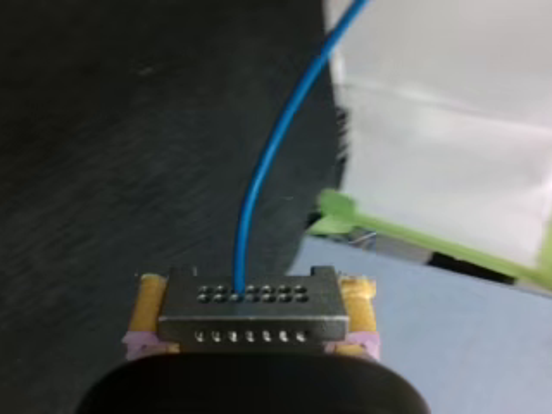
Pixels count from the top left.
<question>Tell me if the spot at (440, 361) is nearer to the camera than 40 inches.</question>
<answer>yes</answer>
<question>Is the spot at (176, 18) less than 30 inches out from the lens?</question>
<answer>yes</answer>
<question>camera to the spot at (445, 221) distance pls
Reply in plain English.</question>
<answer>Approximately 27.0 inches.</answer>
